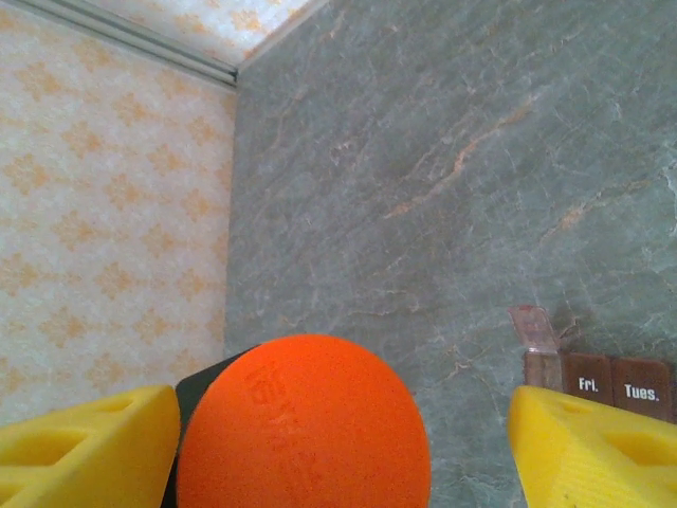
**Estimate how far from the lens the cap seen at (300, 423) is.**
8.4 cm.

**Estimate how far from the lens the spot at pixel (120, 486) is.**
7.0 cm.

**Estimate how far from the lens the spot at pixel (204, 122) is.**
77.4 cm.

**Estimate how far from the lens the spot at pixel (58, 142) is.**
61.4 cm.

**Estimate how far from the lens the spot at pixel (231, 120) is.**
81.2 cm.

